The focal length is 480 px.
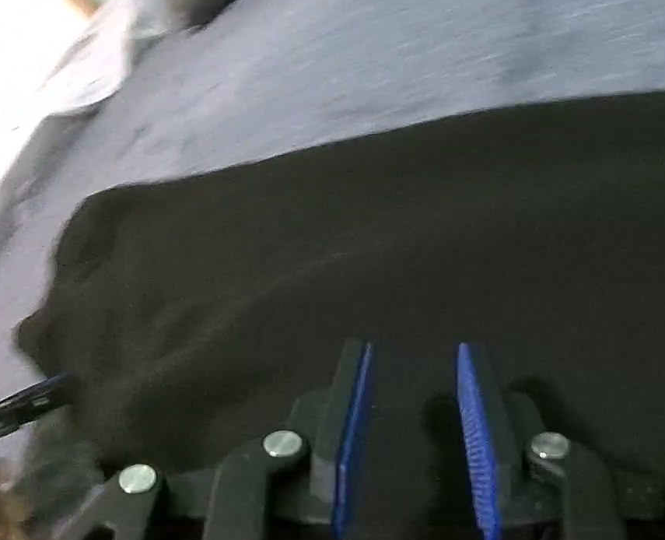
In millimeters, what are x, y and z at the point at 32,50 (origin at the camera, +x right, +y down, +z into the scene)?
(-1245, -813, 1485)

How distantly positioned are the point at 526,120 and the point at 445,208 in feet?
0.18

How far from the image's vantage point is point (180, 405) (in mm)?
224

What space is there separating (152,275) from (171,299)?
0.04 metres

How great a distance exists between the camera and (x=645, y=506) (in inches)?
2.35

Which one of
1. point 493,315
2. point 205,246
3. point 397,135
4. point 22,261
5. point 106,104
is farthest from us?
point 106,104

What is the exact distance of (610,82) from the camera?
7.93 inches

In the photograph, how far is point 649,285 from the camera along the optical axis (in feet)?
0.42

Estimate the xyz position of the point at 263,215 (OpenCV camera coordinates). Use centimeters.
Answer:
(-4.1, -3.1, 27.8)

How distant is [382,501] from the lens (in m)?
0.14

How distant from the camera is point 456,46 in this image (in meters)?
0.30

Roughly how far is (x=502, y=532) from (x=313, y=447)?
0.04m

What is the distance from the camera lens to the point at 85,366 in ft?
1.03

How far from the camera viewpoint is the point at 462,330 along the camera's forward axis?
161mm

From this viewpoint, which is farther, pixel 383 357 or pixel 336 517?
pixel 383 357

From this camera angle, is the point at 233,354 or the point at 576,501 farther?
the point at 233,354

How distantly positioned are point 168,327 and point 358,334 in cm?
13.7

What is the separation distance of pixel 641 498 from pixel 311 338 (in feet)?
0.49

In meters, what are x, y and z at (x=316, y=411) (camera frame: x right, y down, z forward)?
(-0.004, 0.030, 0.099)

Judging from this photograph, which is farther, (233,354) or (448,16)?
(448,16)

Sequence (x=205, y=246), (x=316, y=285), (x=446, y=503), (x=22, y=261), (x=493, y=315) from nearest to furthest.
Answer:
(x=446, y=503)
(x=493, y=315)
(x=316, y=285)
(x=205, y=246)
(x=22, y=261)

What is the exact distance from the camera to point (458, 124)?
0.21 metres

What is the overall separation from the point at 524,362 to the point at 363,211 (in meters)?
0.11
